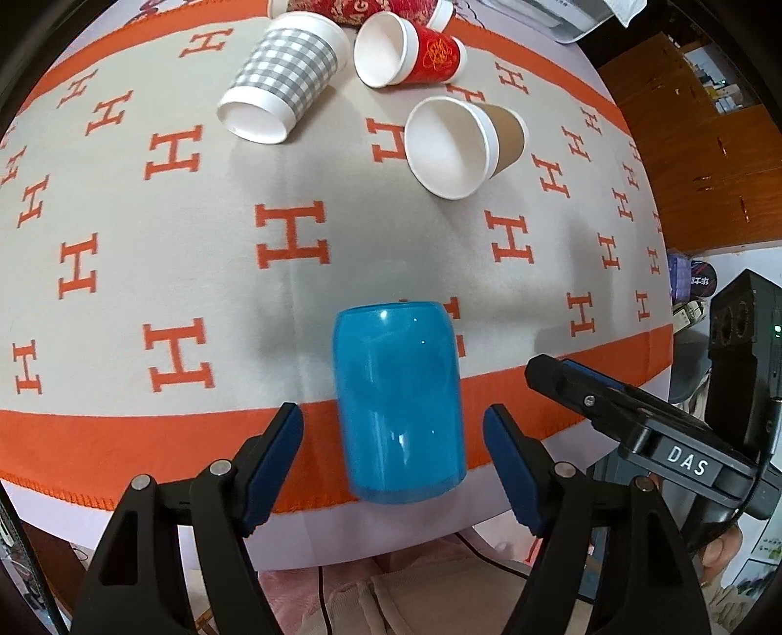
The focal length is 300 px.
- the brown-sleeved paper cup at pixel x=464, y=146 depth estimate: 6.5 inches
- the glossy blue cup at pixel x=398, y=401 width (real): 2.5 inches
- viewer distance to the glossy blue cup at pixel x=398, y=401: 5.4 inches
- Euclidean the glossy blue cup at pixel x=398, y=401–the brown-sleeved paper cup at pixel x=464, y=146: 6.3 inches
